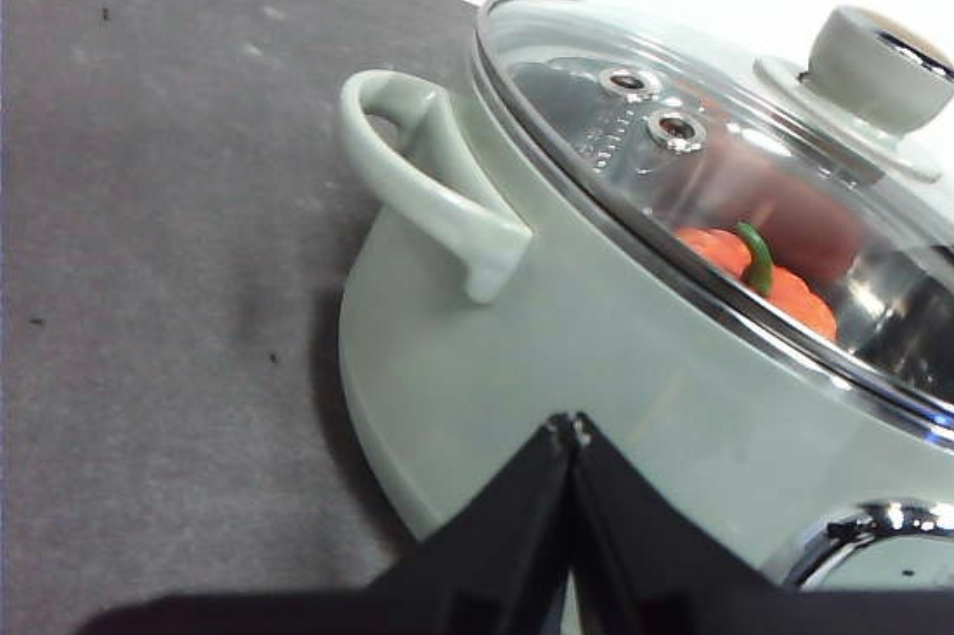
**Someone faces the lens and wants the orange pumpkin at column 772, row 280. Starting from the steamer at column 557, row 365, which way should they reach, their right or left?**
left

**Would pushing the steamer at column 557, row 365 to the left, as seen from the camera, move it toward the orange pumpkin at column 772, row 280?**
no

